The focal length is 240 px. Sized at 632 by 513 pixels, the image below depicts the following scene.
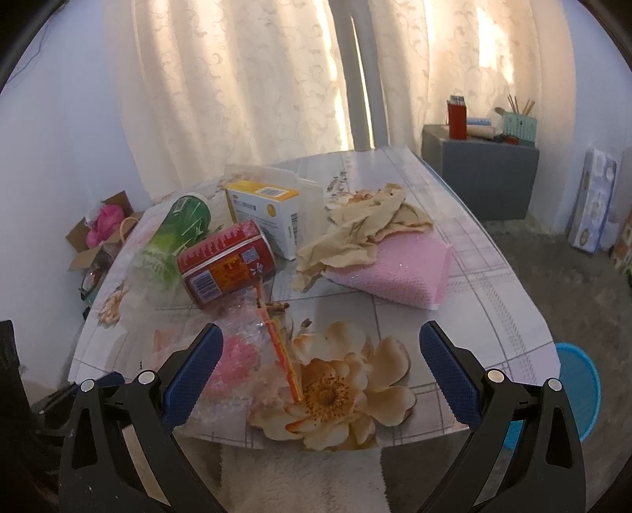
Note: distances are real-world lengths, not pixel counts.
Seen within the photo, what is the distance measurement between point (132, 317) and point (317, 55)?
113.5cm

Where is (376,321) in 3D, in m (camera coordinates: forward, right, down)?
(0.189, 0.042, 0.050)

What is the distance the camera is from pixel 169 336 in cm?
21.1

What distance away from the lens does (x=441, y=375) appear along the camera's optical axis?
0.264 feet

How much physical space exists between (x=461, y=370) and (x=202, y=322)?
0.234m

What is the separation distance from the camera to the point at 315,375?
163 millimetres

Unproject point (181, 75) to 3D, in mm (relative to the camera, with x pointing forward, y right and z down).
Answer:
(791, -717, -925)

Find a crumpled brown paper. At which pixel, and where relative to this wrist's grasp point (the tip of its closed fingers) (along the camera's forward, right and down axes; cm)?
(363, 233), offset (7.5, 3.2, -5.9)

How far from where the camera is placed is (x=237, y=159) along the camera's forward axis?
1105mm

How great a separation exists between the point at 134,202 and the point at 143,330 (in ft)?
3.914

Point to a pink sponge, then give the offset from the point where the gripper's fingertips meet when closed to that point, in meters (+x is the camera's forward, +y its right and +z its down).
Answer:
[399,272], offset (0.057, 0.058, -0.026)

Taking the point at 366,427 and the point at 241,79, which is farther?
the point at 241,79

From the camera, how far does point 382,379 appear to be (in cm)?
15.1

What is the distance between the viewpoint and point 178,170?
44.57 inches

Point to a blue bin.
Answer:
(580, 379)

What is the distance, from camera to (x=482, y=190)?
0.876 m

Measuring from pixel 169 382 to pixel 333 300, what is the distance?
0.547 ft

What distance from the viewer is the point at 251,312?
220mm

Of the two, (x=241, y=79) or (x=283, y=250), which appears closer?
(x=283, y=250)
